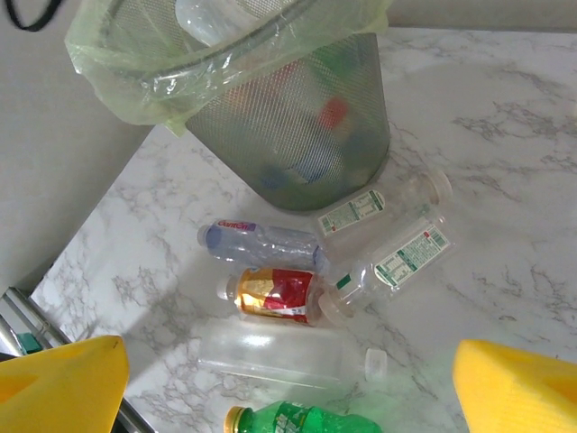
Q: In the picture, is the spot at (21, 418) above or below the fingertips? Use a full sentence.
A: In the picture, the spot at (21, 418) is below the fingertips.
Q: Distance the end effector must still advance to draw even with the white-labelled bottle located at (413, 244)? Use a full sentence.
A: Ignoring sideways offset, the white-labelled bottle located at (413, 244) is ahead of the fingertips along the gripper's axis by 23.7 cm.
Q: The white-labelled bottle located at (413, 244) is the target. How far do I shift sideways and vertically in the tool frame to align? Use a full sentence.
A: The sideways and vertical offset from the gripper's axis to the white-labelled bottle located at (413, 244) is 11.9 cm to the right and 9.4 cm down.
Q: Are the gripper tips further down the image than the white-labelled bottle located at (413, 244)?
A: Yes.
